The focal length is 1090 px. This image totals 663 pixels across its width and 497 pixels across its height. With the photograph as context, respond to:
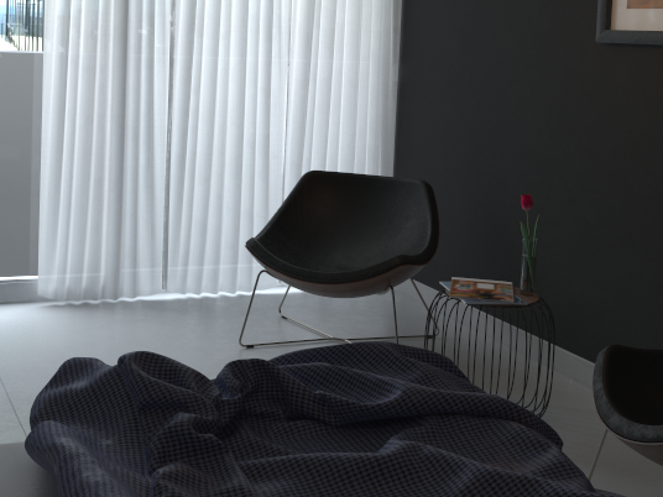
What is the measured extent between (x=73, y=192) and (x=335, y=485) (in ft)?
11.2

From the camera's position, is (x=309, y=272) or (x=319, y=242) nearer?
(x=309, y=272)

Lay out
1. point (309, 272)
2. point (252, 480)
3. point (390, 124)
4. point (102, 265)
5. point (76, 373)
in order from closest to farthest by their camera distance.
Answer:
point (252, 480) → point (76, 373) → point (309, 272) → point (102, 265) → point (390, 124)

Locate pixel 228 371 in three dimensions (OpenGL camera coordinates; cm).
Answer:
(-21, -25, -226)

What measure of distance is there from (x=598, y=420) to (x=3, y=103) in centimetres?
294

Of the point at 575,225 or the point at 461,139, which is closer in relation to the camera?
the point at 575,225

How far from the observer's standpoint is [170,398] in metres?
2.12

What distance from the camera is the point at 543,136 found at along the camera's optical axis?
4569mm

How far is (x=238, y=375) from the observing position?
2.28m

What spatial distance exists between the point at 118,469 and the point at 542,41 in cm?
316

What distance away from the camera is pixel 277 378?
2265mm

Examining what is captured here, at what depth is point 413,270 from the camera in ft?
14.6

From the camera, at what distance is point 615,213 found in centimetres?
419

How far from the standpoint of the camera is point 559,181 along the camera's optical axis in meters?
4.49

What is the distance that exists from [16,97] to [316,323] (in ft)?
5.73

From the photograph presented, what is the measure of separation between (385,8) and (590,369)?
2.16 meters

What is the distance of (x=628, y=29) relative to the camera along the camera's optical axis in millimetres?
4045

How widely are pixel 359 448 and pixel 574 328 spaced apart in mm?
2472

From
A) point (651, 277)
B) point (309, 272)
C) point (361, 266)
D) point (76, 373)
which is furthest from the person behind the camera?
point (361, 266)

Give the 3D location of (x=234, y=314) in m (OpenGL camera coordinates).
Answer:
(-0.45, -0.31, -5.15)

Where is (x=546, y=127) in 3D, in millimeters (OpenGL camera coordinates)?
(887, 501, -4547)

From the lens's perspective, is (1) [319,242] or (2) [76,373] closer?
(2) [76,373]

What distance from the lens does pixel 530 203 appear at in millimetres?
3882
